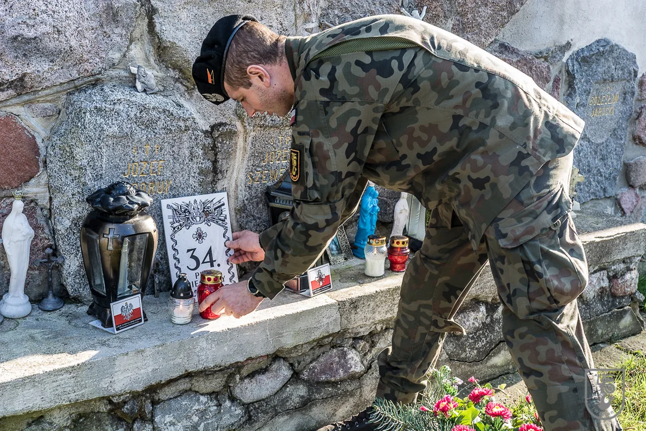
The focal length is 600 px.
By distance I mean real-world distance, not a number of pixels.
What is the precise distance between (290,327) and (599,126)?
2.79m

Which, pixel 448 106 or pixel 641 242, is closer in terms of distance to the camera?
pixel 448 106

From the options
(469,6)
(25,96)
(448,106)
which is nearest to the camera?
(448,106)

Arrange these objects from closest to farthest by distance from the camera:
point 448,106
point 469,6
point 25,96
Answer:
point 448,106, point 25,96, point 469,6

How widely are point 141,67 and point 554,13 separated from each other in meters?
2.58

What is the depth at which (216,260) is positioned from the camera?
264cm

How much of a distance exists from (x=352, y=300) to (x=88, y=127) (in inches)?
49.7

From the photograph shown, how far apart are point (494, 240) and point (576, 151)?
2.50 m

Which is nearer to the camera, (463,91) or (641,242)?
(463,91)

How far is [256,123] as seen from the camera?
273cm

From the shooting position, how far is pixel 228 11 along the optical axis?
8.54 ft

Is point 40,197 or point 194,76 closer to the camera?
point 194,76

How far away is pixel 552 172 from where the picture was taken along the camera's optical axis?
5.96 ft

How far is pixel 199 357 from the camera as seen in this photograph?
2.21 meters

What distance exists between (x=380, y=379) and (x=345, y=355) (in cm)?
22

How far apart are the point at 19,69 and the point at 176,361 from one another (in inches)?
48.1

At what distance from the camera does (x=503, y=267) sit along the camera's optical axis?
1.84m

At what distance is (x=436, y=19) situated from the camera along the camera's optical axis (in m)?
3.24

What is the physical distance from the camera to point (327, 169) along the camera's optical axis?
5.85ft

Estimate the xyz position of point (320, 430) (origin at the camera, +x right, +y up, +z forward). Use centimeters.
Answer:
(-1, -88, 247)

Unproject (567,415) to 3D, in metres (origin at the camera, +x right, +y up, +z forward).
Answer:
(0.73, -0.59, 1.79)

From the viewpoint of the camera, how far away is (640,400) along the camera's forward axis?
279cm

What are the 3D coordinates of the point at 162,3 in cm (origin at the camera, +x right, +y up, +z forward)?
(-65, 86, 246)
